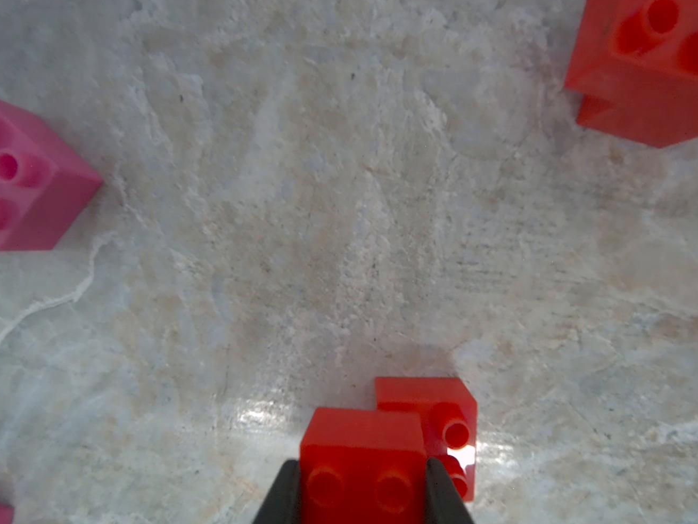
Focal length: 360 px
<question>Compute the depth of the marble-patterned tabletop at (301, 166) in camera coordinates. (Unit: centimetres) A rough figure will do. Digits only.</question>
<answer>13</answer>
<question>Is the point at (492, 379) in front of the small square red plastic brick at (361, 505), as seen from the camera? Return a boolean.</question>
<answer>False</answer>
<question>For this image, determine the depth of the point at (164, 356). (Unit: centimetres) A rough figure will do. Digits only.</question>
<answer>13</answer>
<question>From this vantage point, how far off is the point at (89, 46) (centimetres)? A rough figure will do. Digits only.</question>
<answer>13</answer>
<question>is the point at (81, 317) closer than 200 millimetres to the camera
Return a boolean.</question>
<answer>True</answer>
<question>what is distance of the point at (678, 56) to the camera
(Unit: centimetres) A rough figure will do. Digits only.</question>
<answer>8</answer>
